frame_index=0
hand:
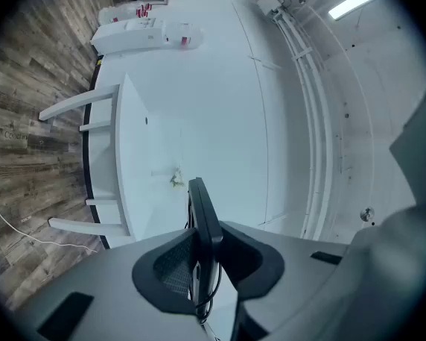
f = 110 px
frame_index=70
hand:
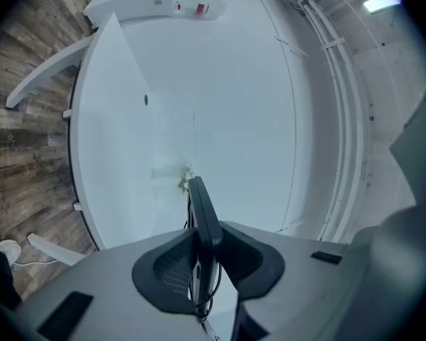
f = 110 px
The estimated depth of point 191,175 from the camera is 2.8 ft.
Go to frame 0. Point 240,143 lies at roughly 4.4 ft from the camera.
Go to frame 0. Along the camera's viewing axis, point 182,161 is 3.8 ft out.
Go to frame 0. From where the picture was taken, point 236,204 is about 4.6 ft away.
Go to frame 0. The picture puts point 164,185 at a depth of 3.7 ft.
